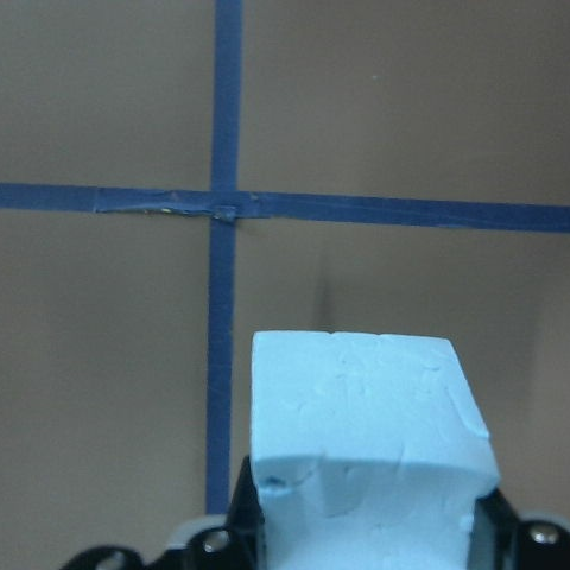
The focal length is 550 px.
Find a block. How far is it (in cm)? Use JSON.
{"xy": [372, 457], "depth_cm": 12.0}
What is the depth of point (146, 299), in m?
0.220
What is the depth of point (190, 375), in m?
0.224
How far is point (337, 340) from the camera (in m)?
0.161
